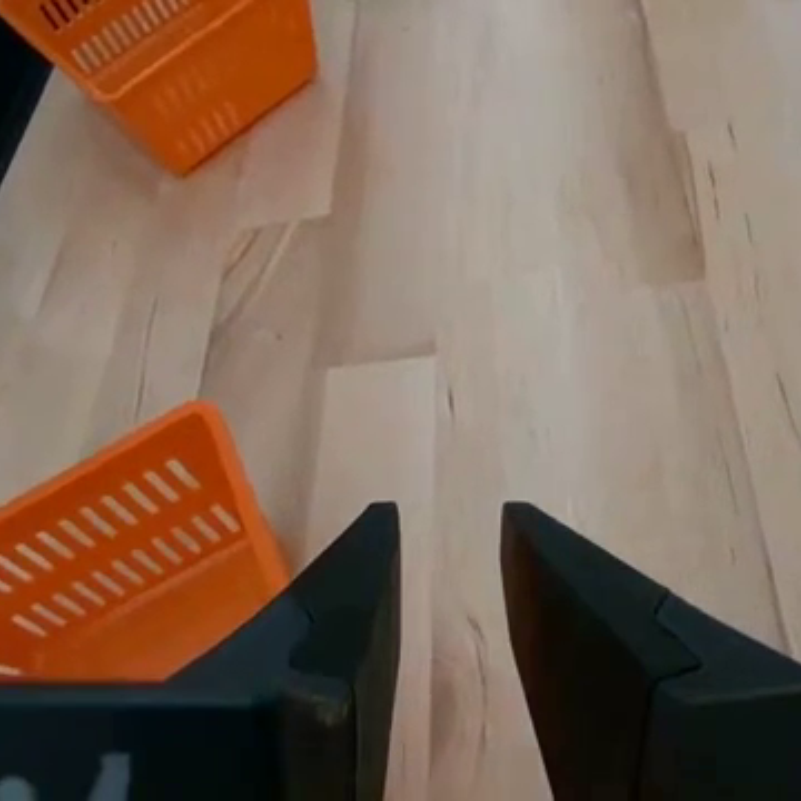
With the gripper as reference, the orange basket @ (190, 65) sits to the left.
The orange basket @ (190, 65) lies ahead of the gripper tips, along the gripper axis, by 9.6 inches.
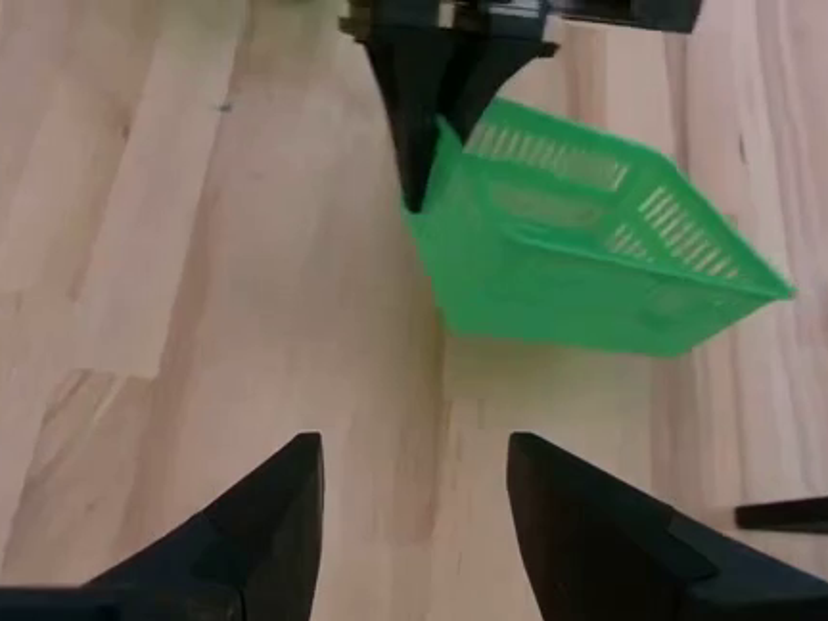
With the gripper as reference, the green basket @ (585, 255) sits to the right.
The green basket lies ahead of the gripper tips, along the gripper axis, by 4.9 inches.
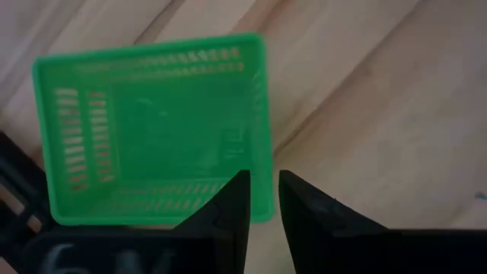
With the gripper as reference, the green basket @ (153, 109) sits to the left.
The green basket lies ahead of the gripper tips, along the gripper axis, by 4.2 inches.
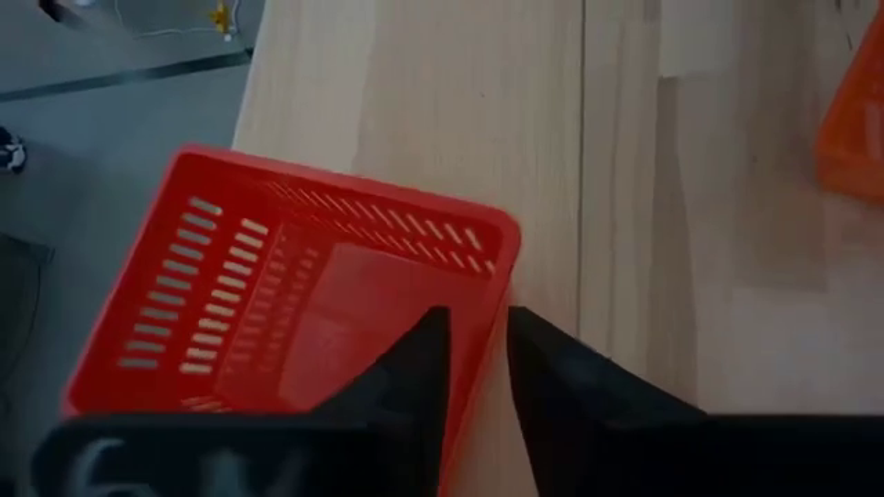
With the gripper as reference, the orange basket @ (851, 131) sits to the right.
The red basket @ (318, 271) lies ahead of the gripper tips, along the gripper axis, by 6.4 inches.
